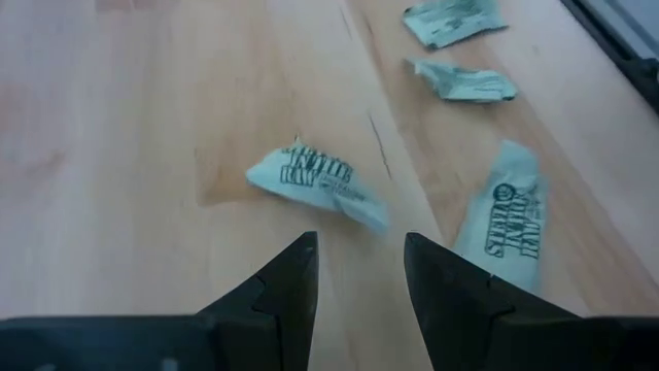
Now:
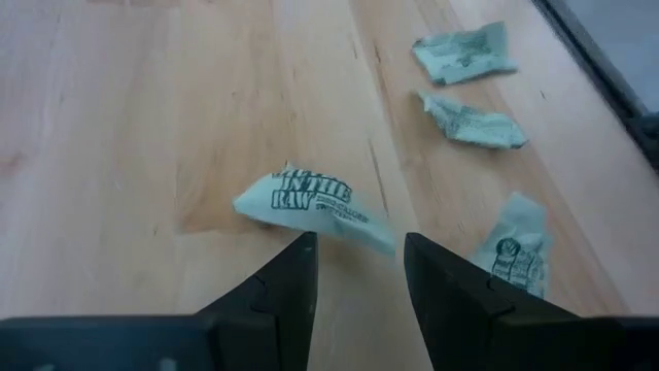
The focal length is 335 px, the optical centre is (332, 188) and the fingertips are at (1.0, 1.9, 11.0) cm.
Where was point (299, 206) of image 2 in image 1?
[305, 183]
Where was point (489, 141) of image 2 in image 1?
[482, 97]
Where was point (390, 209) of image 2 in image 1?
[392, 171]
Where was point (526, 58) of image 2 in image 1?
[517, 14]
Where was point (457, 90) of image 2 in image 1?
[449, 51]
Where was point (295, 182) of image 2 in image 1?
[301, 160]
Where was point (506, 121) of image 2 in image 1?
[497, 76]
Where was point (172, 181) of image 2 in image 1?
[191, 164]
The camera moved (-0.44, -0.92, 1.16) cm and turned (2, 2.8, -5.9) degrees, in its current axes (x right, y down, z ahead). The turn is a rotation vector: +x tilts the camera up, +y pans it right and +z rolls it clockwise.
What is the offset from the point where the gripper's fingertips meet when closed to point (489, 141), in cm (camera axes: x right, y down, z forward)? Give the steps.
Match in image 1: (482, 97)
Lens distortion: small
Corrected for the turn = (482, 97) rotated by (-2, -2.8, 5.9) degrees = (469, 126)
Disparity in x = 469 - 489 = -20 px
Pixels from centre = 469 - 332 = 137 px
Depth = (focal length * move right - pixels from centre * move ahead) / disparity = (335 * (-0.44) - 137 * 1.16) / (-20) = (-147.4 - 158.92) / (-20) = -306.32 / (-20) = 15.3 cm
Right of the camera = (x - centre x) * depth / focal length = (489 - 332) * 15.3 / 335 = 7.2 cm
Down from the camera = (y - centre y) * depth / focal length = (141 - 188) * 15.3 / 335 = -2.1 cm
Offset = (right, down, depth) - fingertips = (7.2, -2.1, 15.3) - (1.0, 1.9, 11.0) = (6.2, -4.0, 4.3) cm
Would closing now pinch that exact spot? no
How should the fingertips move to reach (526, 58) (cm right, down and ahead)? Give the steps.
Match in image 1: (517, 14)
Lens distortion: small
Corrected for the turn = (517, 14) rotated by (-2, -2.8, 5.9) degrees = (509, 51)
Disparity in x = 509 - 526 = -17 px
Pixels from centre = 509 - 332 = 177 px
Depth = (focal length * move right - pixels from centre * move ahead) / disparity = (335 * (-0.44) - 177 * 1.16) / (-17) = (-147.4 - 205.32) / (-17) = -352.72 / (-17) = 20.7 cm
Right of the camera: about 12.2 cm
Down from the camera: about -8.2 cm
Offset = (right, down, depth) - fingertips = (12.2, -8.2, 20.7) - (1.0, 1.9, 11.0) = (11.2, -10.1, 9.7) cm
Would closing now pinch that exact spot? no
